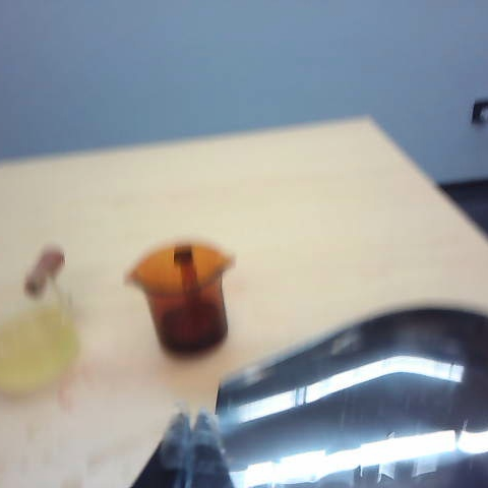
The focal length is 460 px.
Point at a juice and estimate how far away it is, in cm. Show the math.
Location: (25, 353)
Endpoints: (15, 316), (48, 383)
Span in the image = √((48 − 15)² + (383 − 316)²) = 75 px
Actual span ≈ 4.9 cm
Depth = focal length × actual span / span in the image = 460 × 4.9 / 75 = 30.1 cm
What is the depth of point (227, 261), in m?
0.30
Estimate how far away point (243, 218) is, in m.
0.47
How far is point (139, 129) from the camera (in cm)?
174.5
